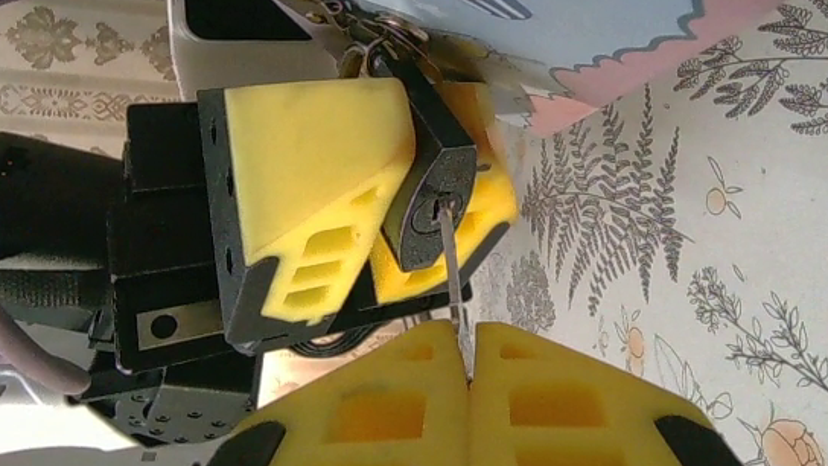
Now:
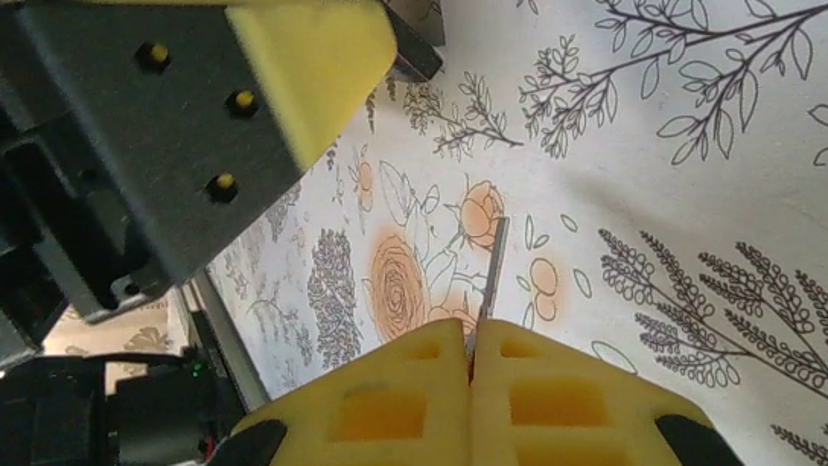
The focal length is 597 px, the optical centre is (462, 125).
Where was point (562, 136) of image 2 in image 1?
out of view
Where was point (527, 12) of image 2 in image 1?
out of view
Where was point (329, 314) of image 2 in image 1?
hidden
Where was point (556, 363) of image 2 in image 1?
on the gripper
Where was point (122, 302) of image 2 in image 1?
moved
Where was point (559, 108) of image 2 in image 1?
out of view
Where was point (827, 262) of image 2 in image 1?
out of view
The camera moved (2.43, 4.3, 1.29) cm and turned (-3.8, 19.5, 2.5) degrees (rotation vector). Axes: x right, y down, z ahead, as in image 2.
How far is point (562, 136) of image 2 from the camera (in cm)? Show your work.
Match in image 1: out of view, so can't triangulate
Estimated depth ≈ 12.4 cm
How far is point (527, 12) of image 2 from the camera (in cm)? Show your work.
Match in image 1: out of view, so can't triangulate
Estimated depth ≈ 13.4 cm
